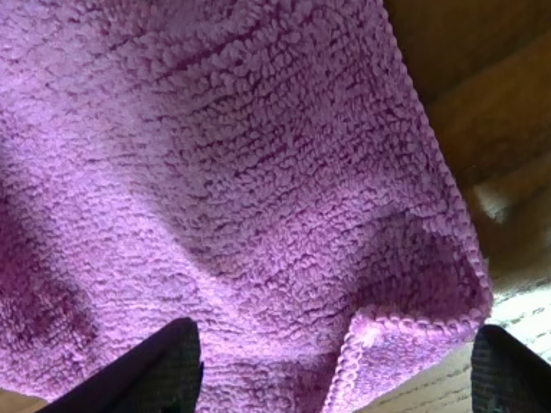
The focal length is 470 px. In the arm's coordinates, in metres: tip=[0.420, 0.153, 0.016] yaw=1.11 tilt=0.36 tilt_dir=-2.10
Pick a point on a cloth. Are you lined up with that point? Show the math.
Cloth: at (161, 161)
Going straight down, the gripper lands at: (341, 346)
Gap right in the picture ≈ -0.041 m
Gap up in the picture ≈ 0.035 m
Picture right, in the arm's axes = (cos(yaw), sin(yaw)) = (cos(1.11), sin(1.11)) = (0.445, 0.896)
Picture up, in the arm's axes = (-sin(yaw), cos(yaw)) = (-0.896, 0.445)
Move = gap right × picture right + gap up × picture up = -0.041 × (0.445, 0.896) + 0.035 × (-0.896, 0.445) = (-0.050, -0.021) m
Target = tip + move = (0.420, 0.153) + (-0.050, -0.021) = (0.370, 0.132) m
Distance to move = √((-0.050)² + (-0.021)²) = 0.054 m
Lined up (within 0.02 m)? 0.054 ≥ 0.02, so no
